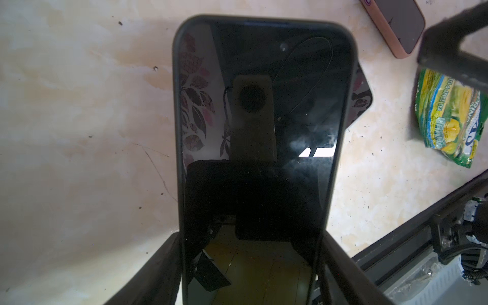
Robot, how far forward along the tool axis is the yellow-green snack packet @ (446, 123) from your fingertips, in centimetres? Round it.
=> Something like 15 cm.
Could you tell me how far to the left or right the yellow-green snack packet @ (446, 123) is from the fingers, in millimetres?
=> 272 mm to the right or so.
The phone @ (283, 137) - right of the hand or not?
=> yes
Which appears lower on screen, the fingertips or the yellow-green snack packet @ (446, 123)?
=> In the 2D image, the fingertips appear lower than the yellow-green snack packet @ (446, 123).
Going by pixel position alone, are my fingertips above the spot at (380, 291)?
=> Yes.
